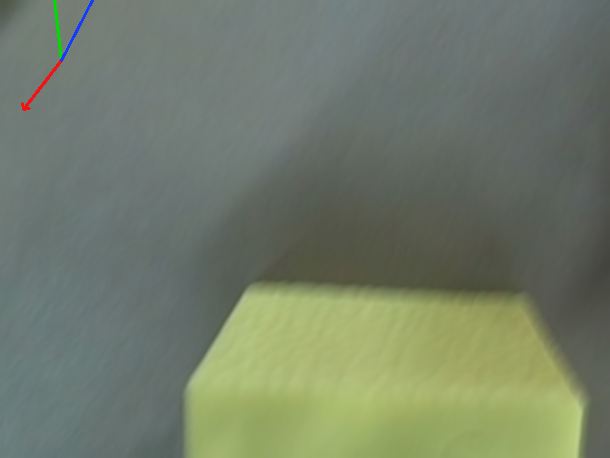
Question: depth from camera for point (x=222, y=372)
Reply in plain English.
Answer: Roughly 0.14 meters from the viewpoint.

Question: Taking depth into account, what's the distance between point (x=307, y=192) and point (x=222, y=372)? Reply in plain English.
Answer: Straight line: 0.06 meters.

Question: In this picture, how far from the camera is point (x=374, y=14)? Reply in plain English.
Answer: Around 0.17 meters.

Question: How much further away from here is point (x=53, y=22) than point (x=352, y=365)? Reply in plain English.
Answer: Just about 0.04 meters.

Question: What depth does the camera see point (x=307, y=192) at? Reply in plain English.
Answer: Point (x=307, y=192) sits about 0.18 meters away.

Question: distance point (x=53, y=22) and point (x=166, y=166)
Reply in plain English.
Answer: 0.04 meters or so.

